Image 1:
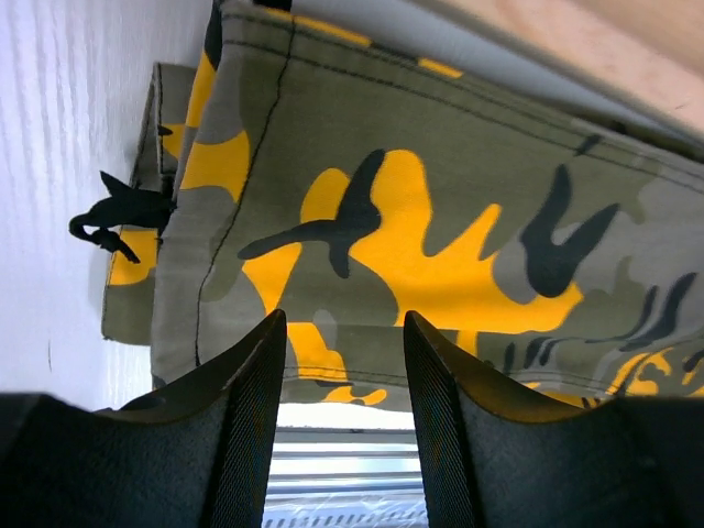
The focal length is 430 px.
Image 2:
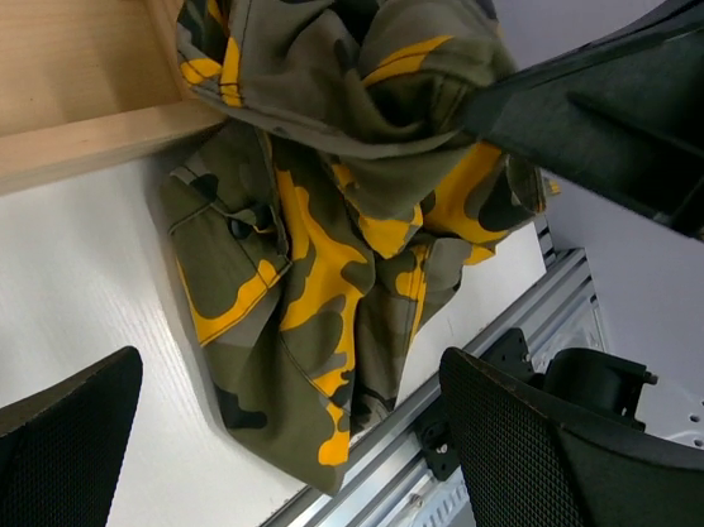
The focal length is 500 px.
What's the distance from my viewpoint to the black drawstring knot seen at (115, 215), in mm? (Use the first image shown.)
179
